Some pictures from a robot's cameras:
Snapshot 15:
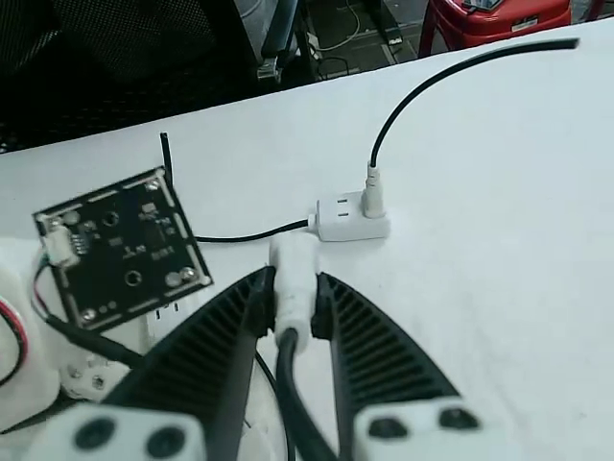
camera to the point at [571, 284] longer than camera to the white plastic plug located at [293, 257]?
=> yes
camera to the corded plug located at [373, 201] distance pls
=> Approximately 0.274 metres.
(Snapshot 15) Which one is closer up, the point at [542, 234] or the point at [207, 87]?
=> Should be the point at [542, 234].
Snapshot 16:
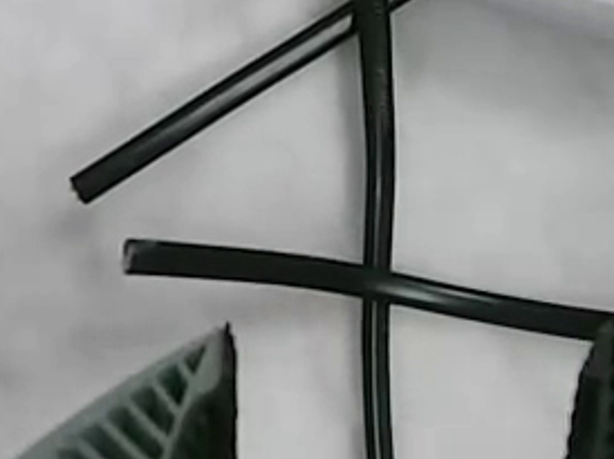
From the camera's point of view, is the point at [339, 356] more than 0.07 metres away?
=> yes
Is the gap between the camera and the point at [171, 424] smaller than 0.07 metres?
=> no
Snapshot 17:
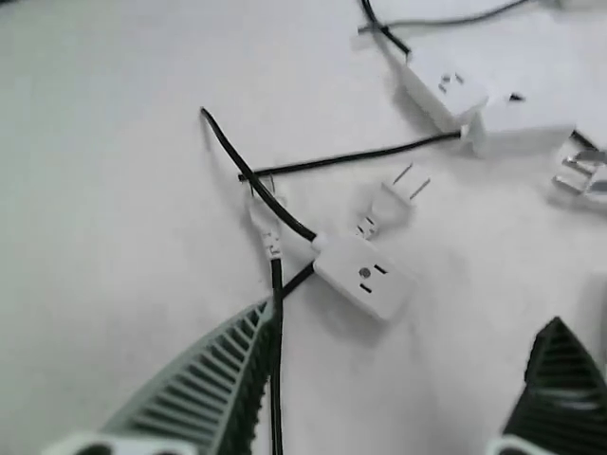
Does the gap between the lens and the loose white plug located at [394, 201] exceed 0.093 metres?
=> yes
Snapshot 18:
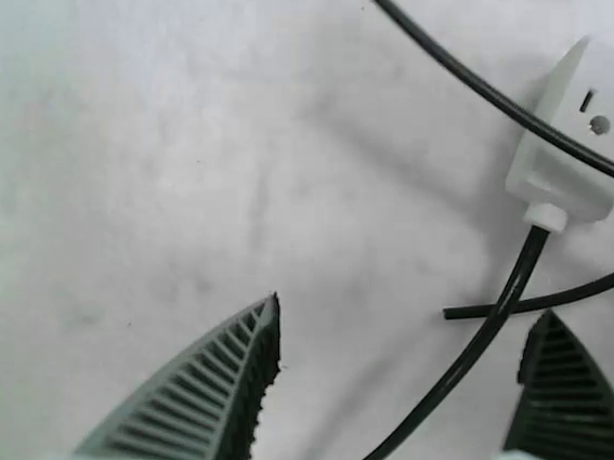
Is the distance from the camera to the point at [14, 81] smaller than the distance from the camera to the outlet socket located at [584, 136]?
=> no
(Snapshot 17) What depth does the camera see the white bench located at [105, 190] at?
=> I'd say 0.242 metres.
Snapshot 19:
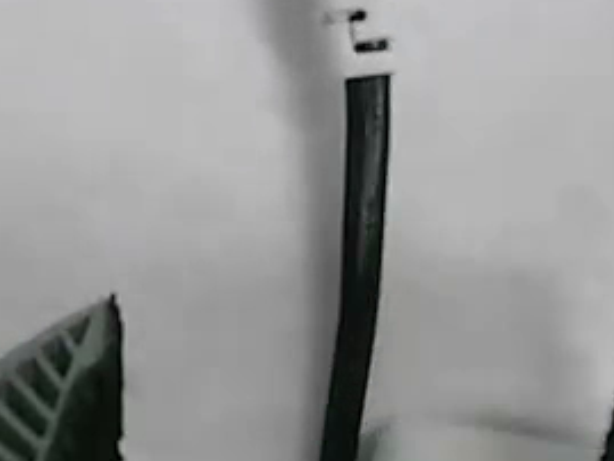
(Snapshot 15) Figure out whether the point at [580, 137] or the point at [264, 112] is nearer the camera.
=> The point at [580, 137] is in front.
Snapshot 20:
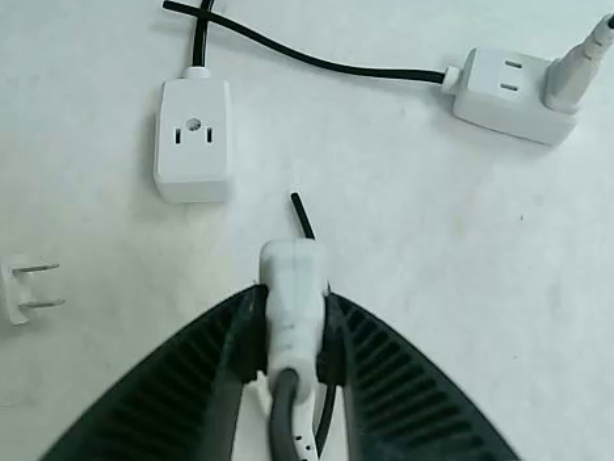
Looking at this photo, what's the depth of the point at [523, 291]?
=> Depth: 0.228 metres.
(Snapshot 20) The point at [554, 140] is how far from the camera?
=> Somewhere near 0.248 metres.
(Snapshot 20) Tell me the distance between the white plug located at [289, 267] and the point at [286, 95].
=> ~0.141 metres
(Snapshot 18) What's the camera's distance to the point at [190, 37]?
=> Around 0.154 metres.
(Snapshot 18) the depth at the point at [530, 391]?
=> Its depth is about 0.098 metres.
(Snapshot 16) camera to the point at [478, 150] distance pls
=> Maybe 0.155 metres.
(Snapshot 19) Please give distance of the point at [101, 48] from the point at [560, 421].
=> Roughly 0.069 metres.
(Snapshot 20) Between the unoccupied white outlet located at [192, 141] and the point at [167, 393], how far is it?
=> Approximately 0.146 metres.
